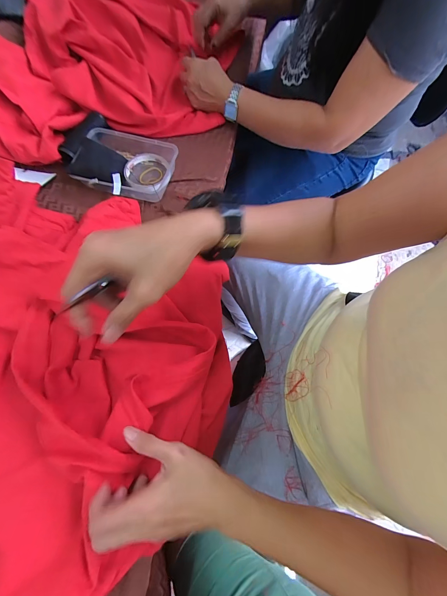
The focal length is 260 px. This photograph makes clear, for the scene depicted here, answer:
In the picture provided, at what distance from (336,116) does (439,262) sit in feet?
1.246

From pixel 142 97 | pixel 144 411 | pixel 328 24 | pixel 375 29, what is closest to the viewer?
pixel 144 411

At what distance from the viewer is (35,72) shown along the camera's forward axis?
0.551 meters

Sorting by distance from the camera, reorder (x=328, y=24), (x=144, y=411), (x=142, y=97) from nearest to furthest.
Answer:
1. (x=144, y=411)
2. (x=328, y=24)
3. (x=142, y=97)

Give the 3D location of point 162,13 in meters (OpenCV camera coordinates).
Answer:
(-0.143, -0.674, 0.659)

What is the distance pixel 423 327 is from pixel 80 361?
0.389 m

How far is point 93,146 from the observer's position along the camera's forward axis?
49.4 cm

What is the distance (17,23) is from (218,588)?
1.210 meters

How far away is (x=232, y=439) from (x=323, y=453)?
168mm

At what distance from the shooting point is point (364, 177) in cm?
69.9

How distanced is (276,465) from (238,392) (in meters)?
0.163

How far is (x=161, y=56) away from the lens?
2.038 feet

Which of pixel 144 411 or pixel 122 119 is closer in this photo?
pixel 144 411

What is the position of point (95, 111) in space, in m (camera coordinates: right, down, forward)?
(-0.248, -0.361, 0.538)

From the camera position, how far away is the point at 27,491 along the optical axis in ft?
0.952

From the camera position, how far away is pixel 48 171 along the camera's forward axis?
0.523 m

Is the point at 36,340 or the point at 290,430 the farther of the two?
the point at 290,430

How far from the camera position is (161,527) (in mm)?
243

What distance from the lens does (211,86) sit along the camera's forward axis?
52.5 cm

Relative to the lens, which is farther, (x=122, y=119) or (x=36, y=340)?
(x=122, y=119)

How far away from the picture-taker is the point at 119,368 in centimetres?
34.6

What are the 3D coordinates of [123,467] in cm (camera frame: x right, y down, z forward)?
(-11.0, 18.9, 28.6)

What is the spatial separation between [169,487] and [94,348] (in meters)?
0.198
